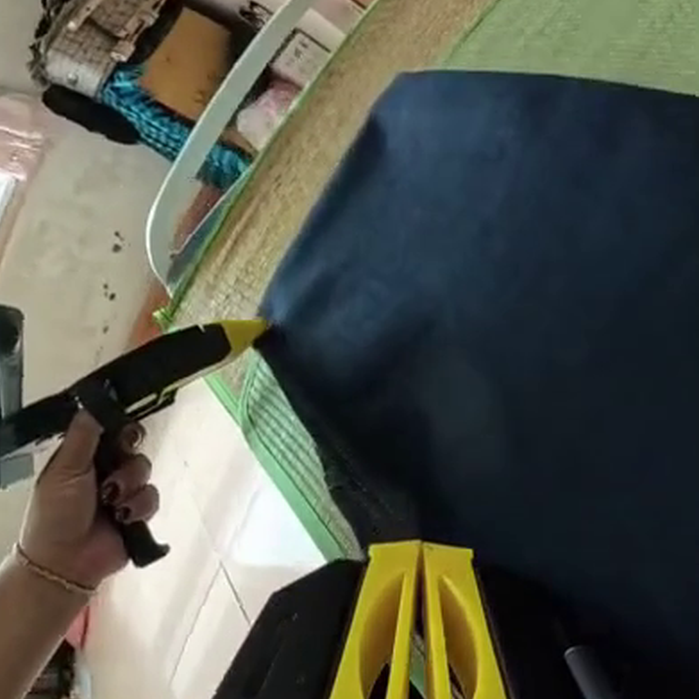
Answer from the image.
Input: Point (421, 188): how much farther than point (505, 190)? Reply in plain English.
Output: 5.1cm, approximately.
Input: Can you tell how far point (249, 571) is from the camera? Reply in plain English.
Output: It's roughly 128.7cm from the lens.
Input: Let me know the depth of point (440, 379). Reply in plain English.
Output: Approximately 24.5cm.
